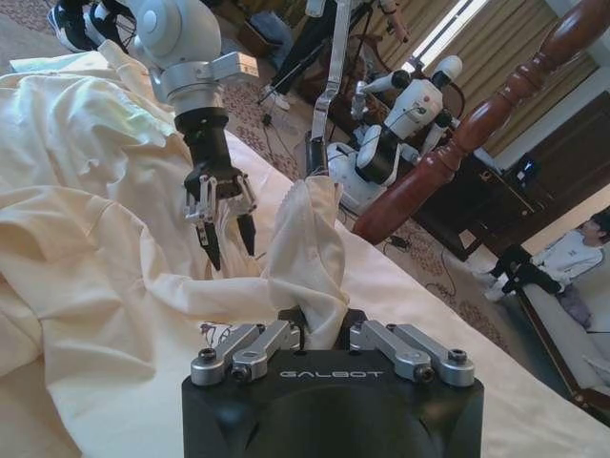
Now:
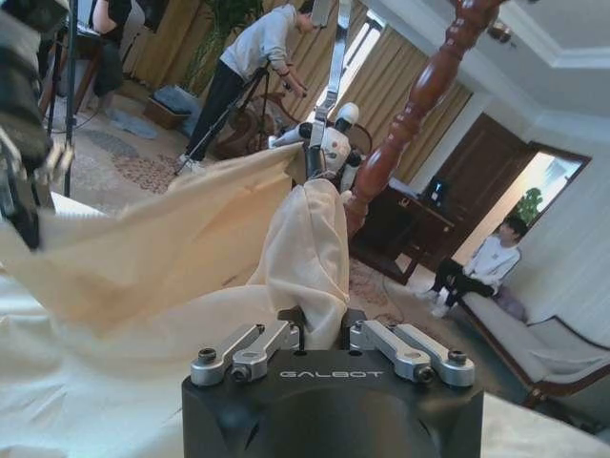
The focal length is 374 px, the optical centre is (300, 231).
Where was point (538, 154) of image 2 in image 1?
out of view
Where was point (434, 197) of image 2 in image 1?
[520, 176]
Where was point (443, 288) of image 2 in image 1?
[503, 274]
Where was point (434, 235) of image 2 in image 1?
[508, 217]
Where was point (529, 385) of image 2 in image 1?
[573, 389]
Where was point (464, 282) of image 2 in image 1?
[529, 273]
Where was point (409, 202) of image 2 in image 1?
[490, 177]
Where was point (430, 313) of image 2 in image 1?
[483, 295]
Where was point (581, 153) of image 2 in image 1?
out of view
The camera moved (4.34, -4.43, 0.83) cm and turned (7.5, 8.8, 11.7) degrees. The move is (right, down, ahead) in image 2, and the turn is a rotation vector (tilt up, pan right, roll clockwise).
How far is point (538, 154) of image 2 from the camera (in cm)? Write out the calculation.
In image 1: out of view, so can't triangulate
Estimated depth ≈ 455.5 cm
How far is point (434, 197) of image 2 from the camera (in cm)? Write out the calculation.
In image 1: (520, 176)
Lens distortion: small
With the camera's turn undone = (520, 176) rotated by (-7.5, -8.8, -11.7) degrees = (437, 193)
Disparity in y = 193 - 197 = -4 px, too small to triangulate
Estimated depth ≈ 363.9 cm
